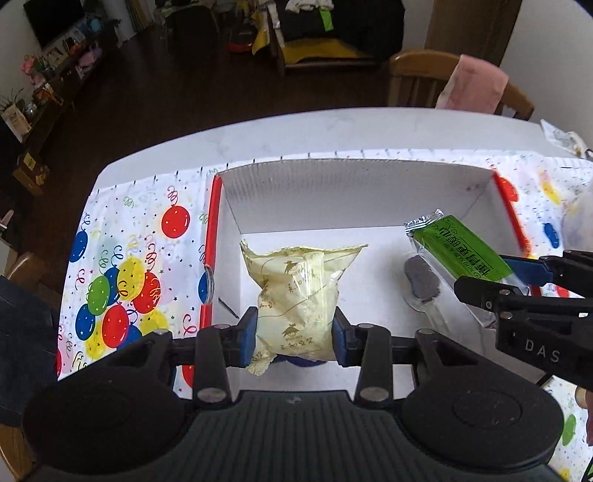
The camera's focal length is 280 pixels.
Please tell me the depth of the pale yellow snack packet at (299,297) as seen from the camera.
13cm.
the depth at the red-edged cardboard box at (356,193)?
27cm.
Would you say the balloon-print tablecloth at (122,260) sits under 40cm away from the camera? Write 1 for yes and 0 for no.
1
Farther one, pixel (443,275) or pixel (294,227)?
Pixel (294,227).
